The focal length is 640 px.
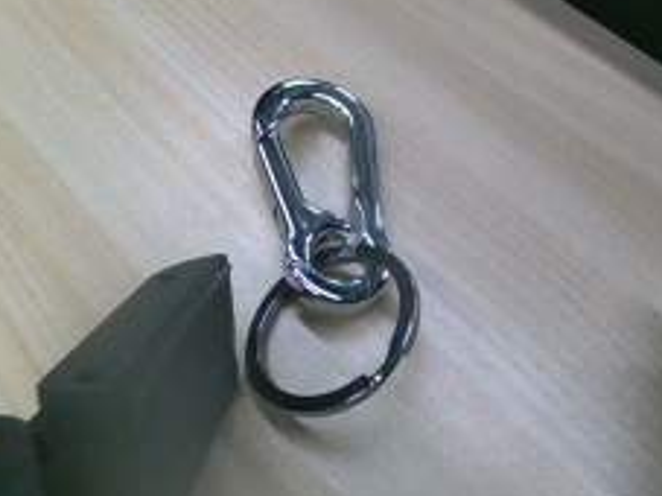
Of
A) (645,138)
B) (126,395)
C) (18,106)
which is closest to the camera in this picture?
(126,395)

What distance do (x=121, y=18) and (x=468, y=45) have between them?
81 millimetres

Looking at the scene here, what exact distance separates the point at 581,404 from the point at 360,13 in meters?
0.10

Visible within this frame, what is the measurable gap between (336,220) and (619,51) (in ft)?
0.24

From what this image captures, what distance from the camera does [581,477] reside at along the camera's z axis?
0.302 feet

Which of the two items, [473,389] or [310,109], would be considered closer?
[473,389]

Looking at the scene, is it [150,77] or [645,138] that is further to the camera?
[150,77]

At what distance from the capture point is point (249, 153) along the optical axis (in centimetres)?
13.0

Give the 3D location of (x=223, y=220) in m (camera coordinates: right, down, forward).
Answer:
(-0.020, -0.005, 0.123)

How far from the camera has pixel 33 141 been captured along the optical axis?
0.14 meters

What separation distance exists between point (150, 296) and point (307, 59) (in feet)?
0.26

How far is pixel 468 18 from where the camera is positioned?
0.14m

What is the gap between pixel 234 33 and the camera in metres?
0.15

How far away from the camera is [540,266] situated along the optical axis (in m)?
0.11

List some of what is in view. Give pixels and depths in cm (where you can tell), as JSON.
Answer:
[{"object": "key clip", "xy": [319, 194], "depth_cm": 12.3}, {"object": "split ring", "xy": [331, 331]}]

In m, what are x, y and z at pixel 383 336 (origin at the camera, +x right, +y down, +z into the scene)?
(0.009, 0.015, 0.107)

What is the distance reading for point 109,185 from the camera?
130mm

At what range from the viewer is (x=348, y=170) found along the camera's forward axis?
0.12 m
